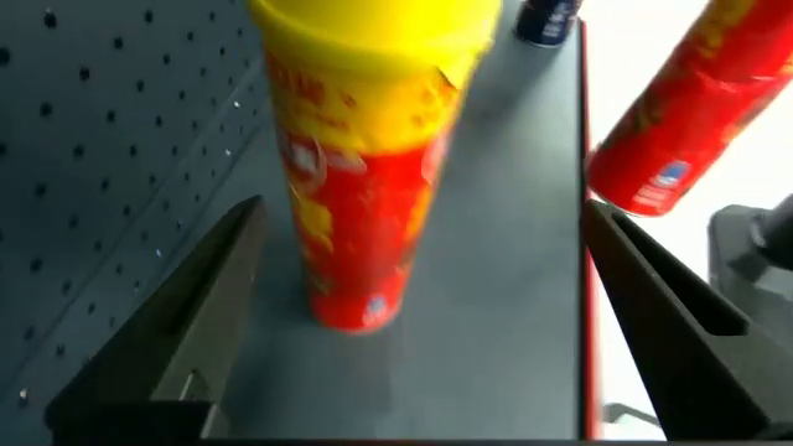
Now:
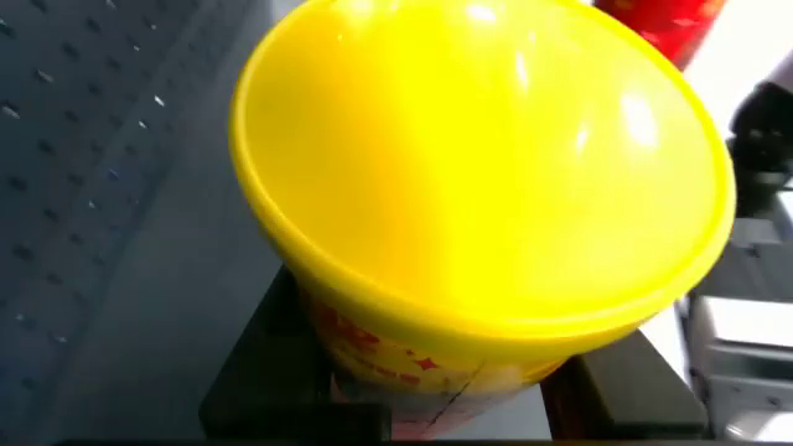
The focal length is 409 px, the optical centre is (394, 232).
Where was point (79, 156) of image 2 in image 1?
[199, 101]
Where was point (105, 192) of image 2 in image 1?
[211, 135]
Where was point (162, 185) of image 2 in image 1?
[252, 138]
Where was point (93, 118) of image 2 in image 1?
[214, 70]
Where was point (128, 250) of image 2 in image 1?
[218, 189]
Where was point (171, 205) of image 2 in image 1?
[257, 157]
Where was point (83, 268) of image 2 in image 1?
[185, 196]
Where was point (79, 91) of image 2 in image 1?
[209, 45]
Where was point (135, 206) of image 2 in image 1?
[229, 152]
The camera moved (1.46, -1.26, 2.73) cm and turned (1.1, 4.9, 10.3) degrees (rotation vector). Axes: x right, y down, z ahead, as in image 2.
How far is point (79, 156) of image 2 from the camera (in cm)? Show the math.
Match in image 1: (199, 101)
Lens distortion: small
With the camera's turn undone = (199, 101) rotated by (-1.1, -4.9, -10.3) degrees = (135, 145)
Disparity in x = 135 − 79 = 56 px
Pixels from centre = 135 − 394 = -259 px
Depth = (focal length × move right − pixels from centre × move ahead) / disparity = (409 × 1.46 − (-259) × 2.73) / 56 = (597.14 − (-707.07)) / 56 = 1304.21 / 56 = 23.3 cm
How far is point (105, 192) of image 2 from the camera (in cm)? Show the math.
Match in image 1: (211, 135)
Lens distortion: small
With the camera's turn undone = (211, 135) rotated by (-1.1, -4.9, -10.3) degrees = (154, 178)
Disparity in x = 154 − 105 = 49 px
Pixels from centre = 154 − 394 = -240 px
Depth = (focal length × move right − pixels from centre × move ahead) / disparity = (409 × 1.46 − (-240) × 2.73) / 49 = (597.14 − (-655.2)) / 49 = 1252.34 / 49 = 25.6 cm
